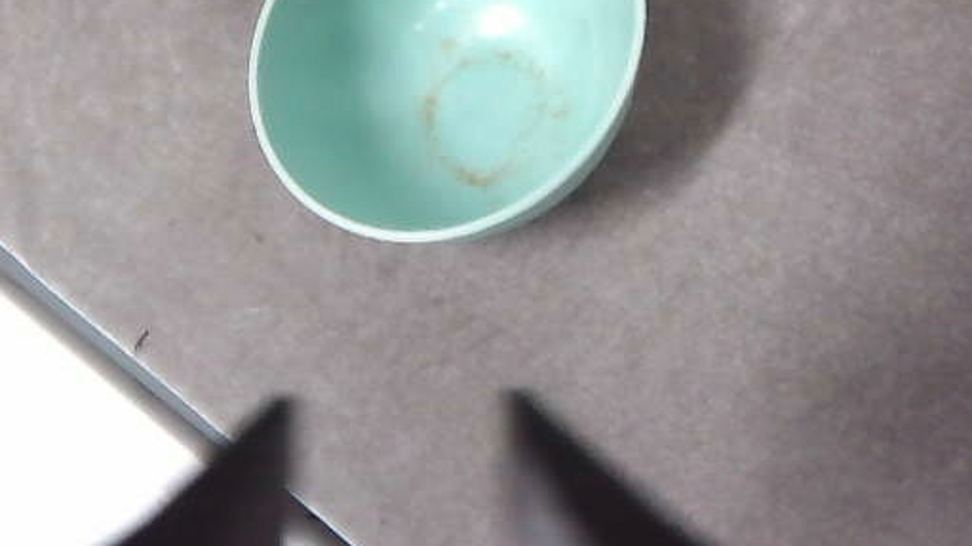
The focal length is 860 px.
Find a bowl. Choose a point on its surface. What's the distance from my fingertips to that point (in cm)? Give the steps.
Where the fingertips would meet: pixel (402, 420), depth: about 12.3 cm
Bowl: pixel (449, 31), depth: about 30.0 cm
Ahead = object depth - fingertip depth = 30.0 - 12.3 = 17.7 cm
Right of the fingertips: about 1.8 cm
Down from the fingertips: about -9.4 cm
Distance = sqrt(ahead^2 + right^2 + down^2) = sqrt(17.7^2 + 1.8^2 + (-9.4)^2) = 20.1 cm
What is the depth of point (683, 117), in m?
0.269
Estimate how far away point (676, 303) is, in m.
0.255
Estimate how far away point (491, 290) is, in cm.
27.8
